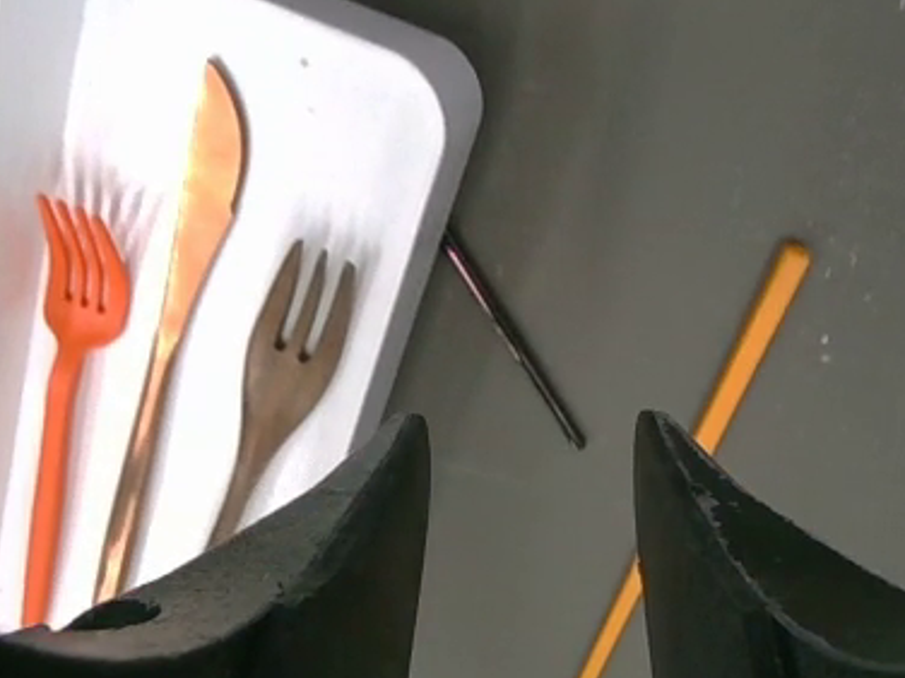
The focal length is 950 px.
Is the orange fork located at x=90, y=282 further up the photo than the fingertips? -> Yep.
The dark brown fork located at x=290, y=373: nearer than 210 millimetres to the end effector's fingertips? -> yep
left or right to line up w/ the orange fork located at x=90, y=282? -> I'd say left.
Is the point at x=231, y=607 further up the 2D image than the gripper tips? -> Nope.
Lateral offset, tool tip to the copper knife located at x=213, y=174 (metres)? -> Best guess: 0.082 metres left.
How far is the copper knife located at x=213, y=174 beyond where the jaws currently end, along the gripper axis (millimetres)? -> About 97 millimetres, forward only.
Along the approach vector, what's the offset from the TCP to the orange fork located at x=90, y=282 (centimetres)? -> 8.6 centimetres more.
